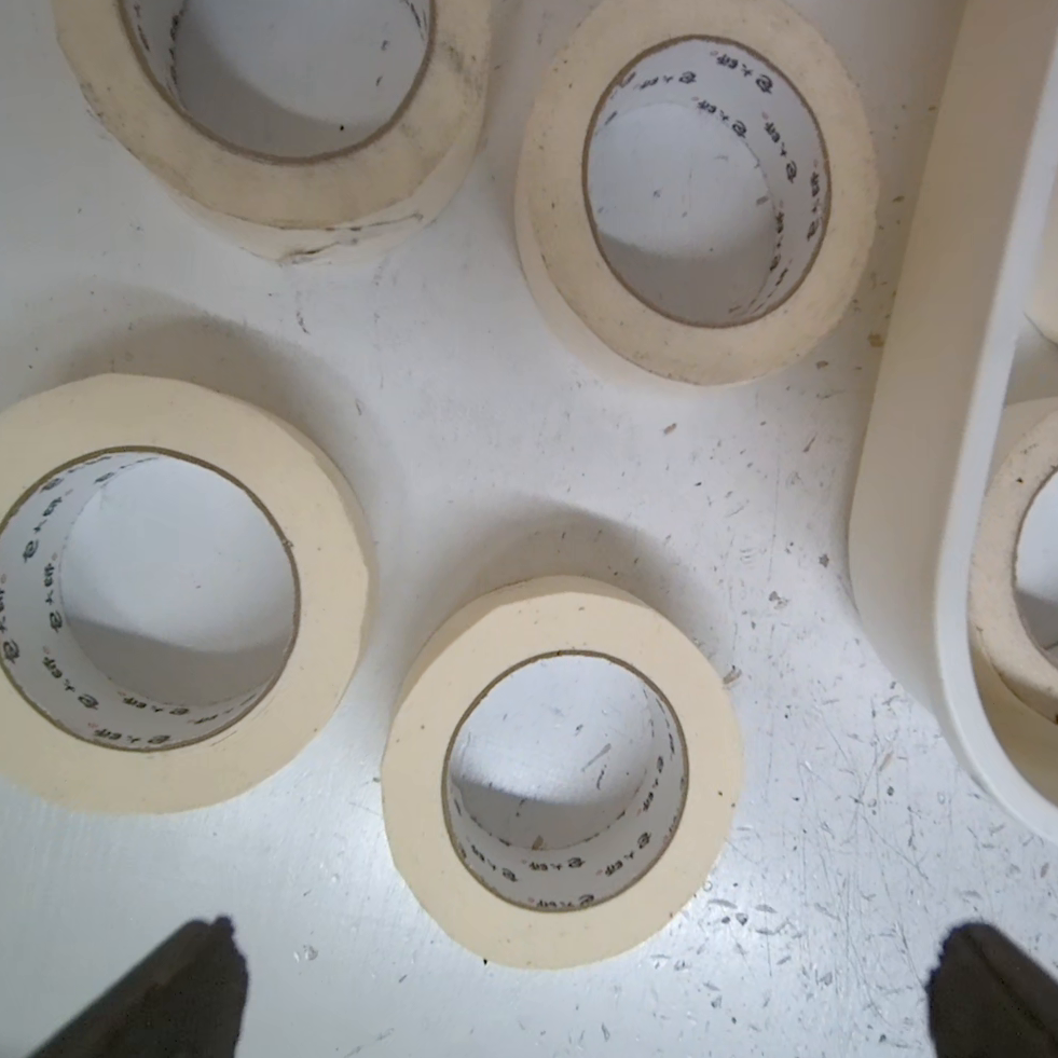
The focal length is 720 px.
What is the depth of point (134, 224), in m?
0.223
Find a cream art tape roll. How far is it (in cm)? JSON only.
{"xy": [108, 749], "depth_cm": 20.1}
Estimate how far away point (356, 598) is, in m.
0.211
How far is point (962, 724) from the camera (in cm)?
19.1
